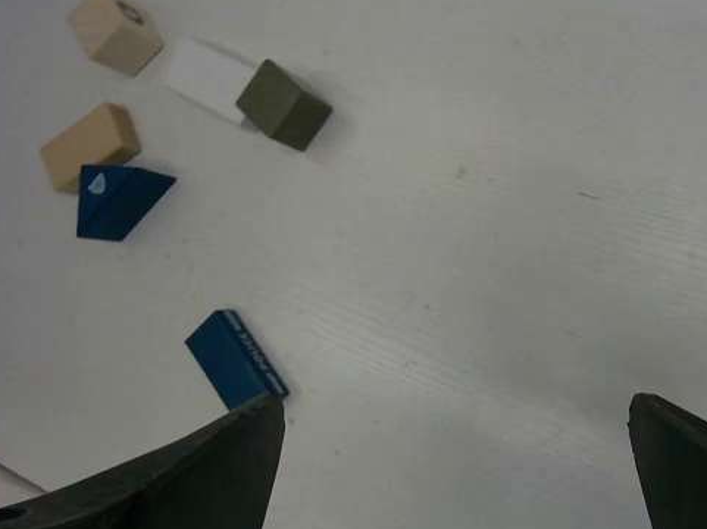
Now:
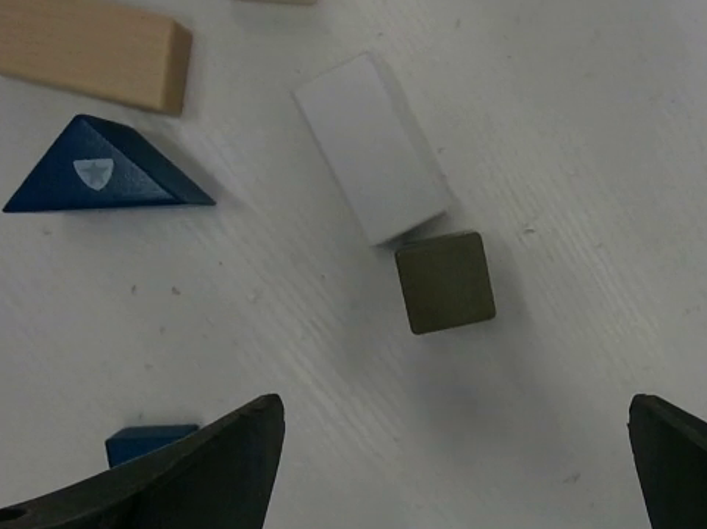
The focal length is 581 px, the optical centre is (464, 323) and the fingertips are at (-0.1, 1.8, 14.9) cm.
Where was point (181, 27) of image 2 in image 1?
[115, 104]
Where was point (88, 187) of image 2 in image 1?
[98, 193]
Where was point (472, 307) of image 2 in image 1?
[287, 92]
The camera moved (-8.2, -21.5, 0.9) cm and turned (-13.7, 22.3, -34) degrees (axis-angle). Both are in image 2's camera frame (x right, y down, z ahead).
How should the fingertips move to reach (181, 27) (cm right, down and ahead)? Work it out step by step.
In image 1: (115, 104)
Lens distortion: small
Corrected for the turn = (115, 104) rotated by (13.7, -22.3, 34) degrees = (-36, -566)
Parallax in y = -566 - 27 = -593 px
Pixels from centre = -566 - 323 = -889 px
Depth = (focal length × move down - pixels from centre × move ahead) / parallax = (581 × (-21.5) - (-889) × 0.9) / (-593) = (-12491.5 - (-800.1)) / (-593) = -11691.4 / (-593) = 19.7 cm
Right of the camera ≈ -9.8 cm
Down from the camera ≈ -10.2 cm
Offset = (right, down, depth) - fingertips = (-9.8, -10.2, 19.7) - (-0.1, 1.8, 14.9) = (-9.7, -12.0, 4.8) cm
Would the fingertips close on that exact spot? no
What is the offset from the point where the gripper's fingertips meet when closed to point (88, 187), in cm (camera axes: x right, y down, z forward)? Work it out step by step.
In image 1: (98, 193)
Lens distortion: small
Corrected for the turn = (98, 193) rotated by (13.7, -22.3, 34) degrees = (-139, -456)
Parallax in y = -456 - 187 = -643 px
Pixels from centre = -456 - 323 = -779 px
Depth = (focal length × move down - pixels from centre × move ahead) / parallax = (581 × (-21.5) - (-779) × 0.9) / (-643) = (-12491.5 - (-701.1)) / (-643) = -11790.4 / (-643) = 18.3 cm
Right of the camera ≈ -12.0 cm
Down from the camera ≈ -4.4 cm
Offset = (right, down, depth) - fingertips = (-12.0, -4.4, 18.3) - (-0.1, 1.8, 14.9) = (-11.9, -6.2, 3.4) cm
Would the fingertips close on that exact spot? no
